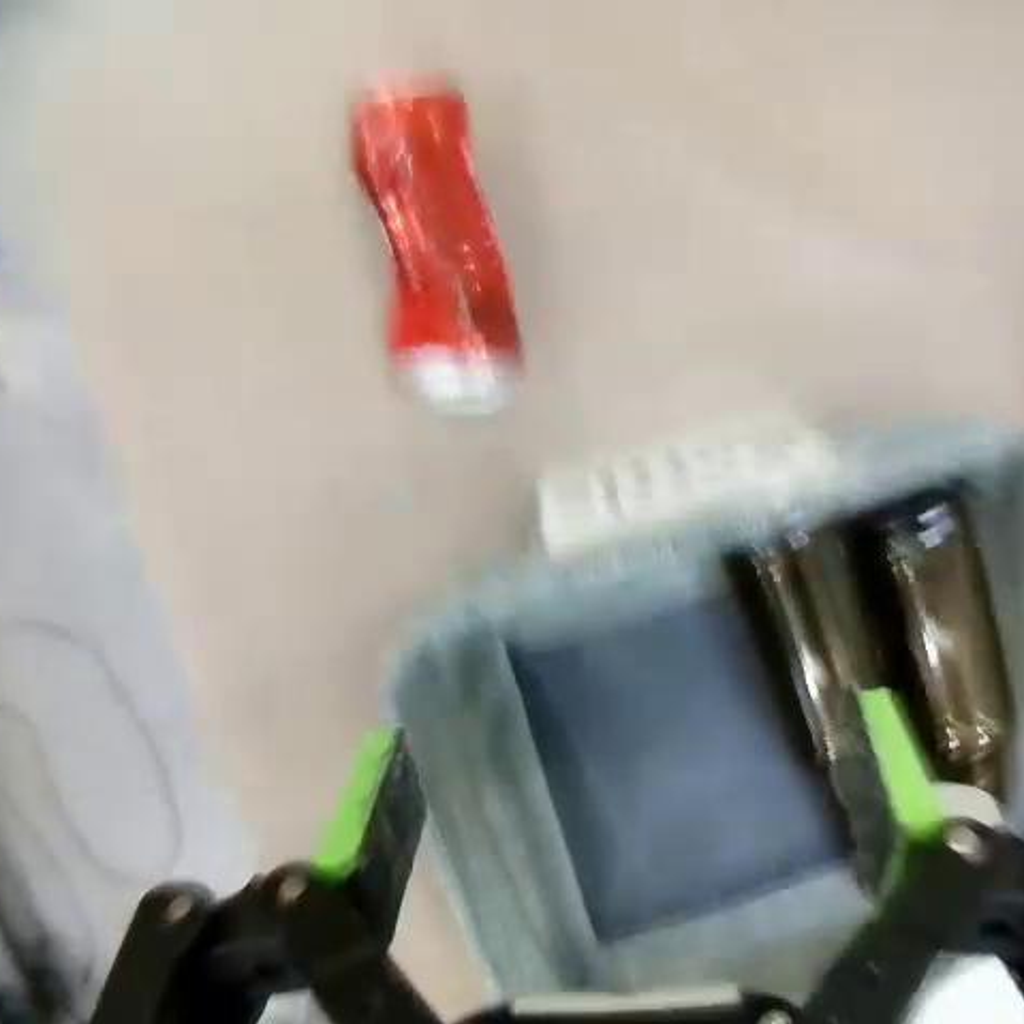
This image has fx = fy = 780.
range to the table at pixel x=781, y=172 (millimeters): 327
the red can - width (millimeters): 47
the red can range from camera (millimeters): 307
